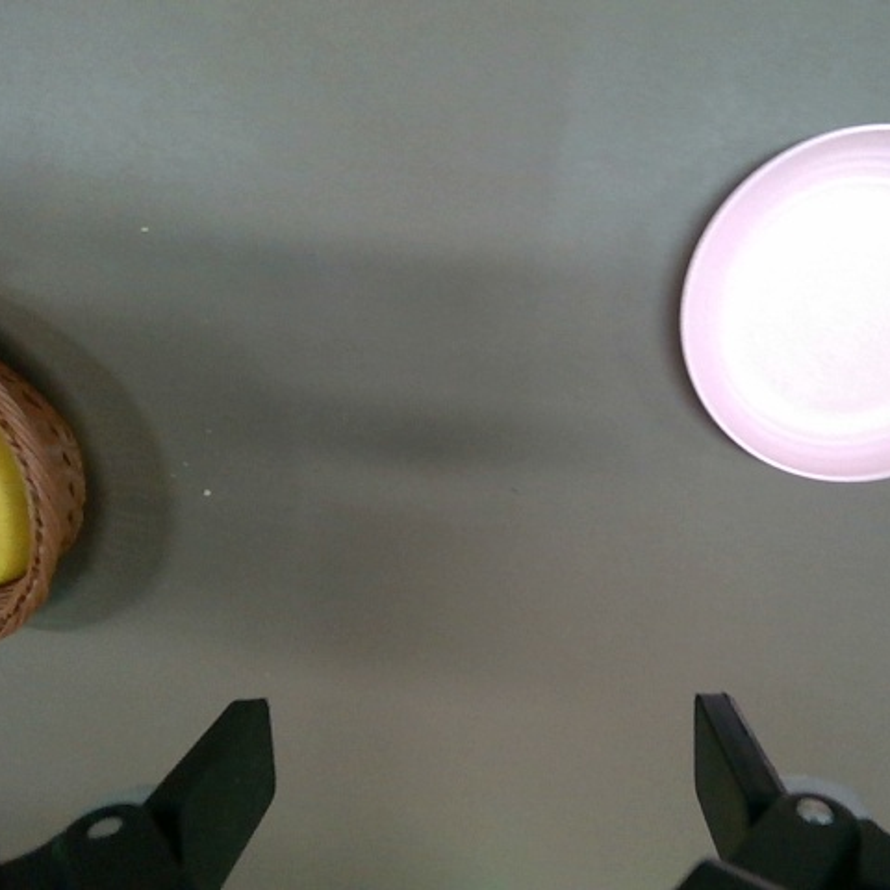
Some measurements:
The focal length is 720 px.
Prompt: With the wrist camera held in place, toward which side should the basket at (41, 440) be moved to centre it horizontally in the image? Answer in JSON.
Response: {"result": "right"}

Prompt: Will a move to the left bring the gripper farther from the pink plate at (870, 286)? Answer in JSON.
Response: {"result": true}

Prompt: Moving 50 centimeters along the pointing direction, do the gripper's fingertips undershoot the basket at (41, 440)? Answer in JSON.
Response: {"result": false}

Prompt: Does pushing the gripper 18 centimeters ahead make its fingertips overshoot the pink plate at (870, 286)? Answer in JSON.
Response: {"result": false}

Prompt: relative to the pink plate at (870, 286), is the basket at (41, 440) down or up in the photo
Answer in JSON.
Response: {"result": "down"}

